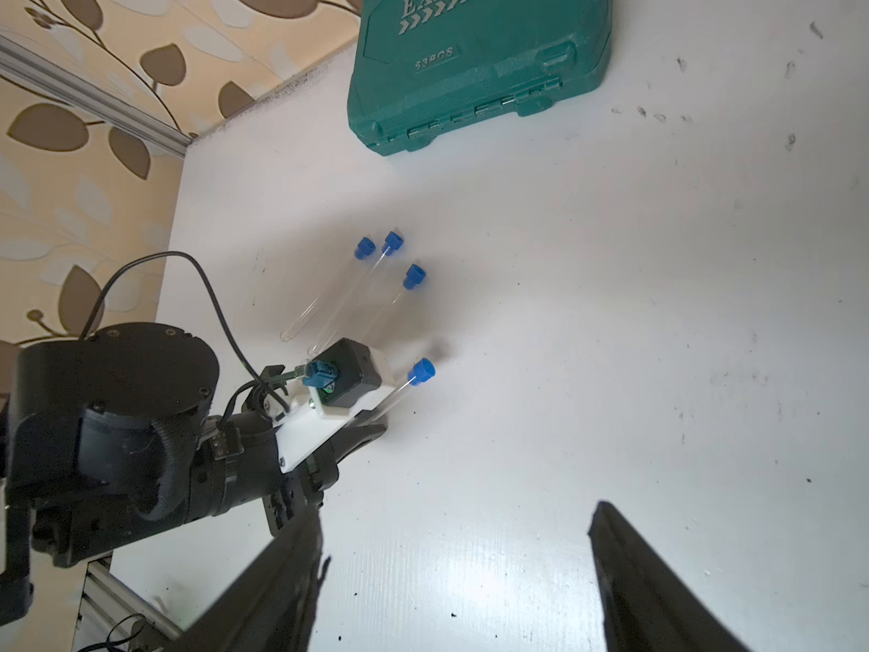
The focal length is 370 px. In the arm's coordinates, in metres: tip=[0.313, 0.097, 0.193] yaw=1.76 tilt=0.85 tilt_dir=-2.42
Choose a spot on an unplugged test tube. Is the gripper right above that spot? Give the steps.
Unplugged test tube: pixel (423, 372)
Where the gripper would land: (588, 459)
Gap right in the picture ≈ -0.121 m
Gap up in the picture ≈ 0.060 m
Picture right, in the arm's axes = (cos(yaw), sin(yaw)) = (cos(1.76), sin(1.76)) = (-0.188, 0.982)
Picture up, in the arm's axes = (-sin(yaw), cos(yaw)) = (-0.982, -0.188)
Move = gap right * picture right + gap up * picture up = -0.121 * (-0.188, 0.982) + 0.060 * (-0.982, -0.188) = (-0.036, -0.130) m
Goal = tip + move = (0.313, 0.097) + (-0.036, -0.130) = (0.277, -0.033) m
Length of the move = sqrt((-0.036)^2 + (-0.130)^2) = 0.135 m
Lined up (within 0.02 m)? 0.135 >= 0.02, so no
